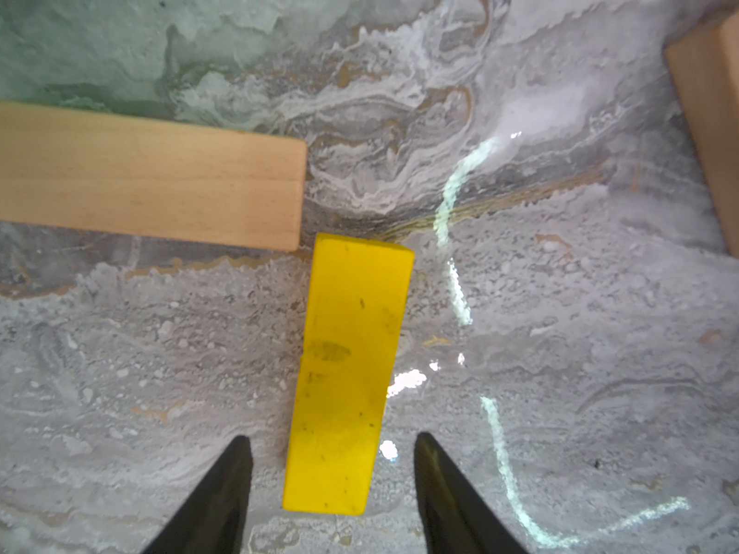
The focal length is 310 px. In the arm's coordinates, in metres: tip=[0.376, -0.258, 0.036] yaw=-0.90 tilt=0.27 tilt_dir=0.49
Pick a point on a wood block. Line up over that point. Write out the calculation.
Wood block: pixel (134, 177)
Spot straight below the gripper: (331, 403)
Error right in the picture ≈ -0.054 m
Error up in the picture ≈ 0.076 m
Picture right, in the arm's axes = (cos(yaw), sin(yaw)) = (cos(-0.90), sin(-0.90)) = (0.622, -0.783)
Picture up, in the arm's axes = (-sin(yaw), cos(yaw)) = (0.783, 0.622)
Move = error right × picture right + error up × picture up = -0.054 × (0.622, -0.783) + 0.076 × (0.783, 0.622) = (0.026, 0.090) m
Target = tip + move = (0.376, -0.258) + (0.026, 0.090) = (0.402, -0.168) m
Length of the move = √(0.026² + 0.090²) = 0.094 m
Lined up to begin with (within 0.02 m)? 0.094 ≥ 0.02, so no
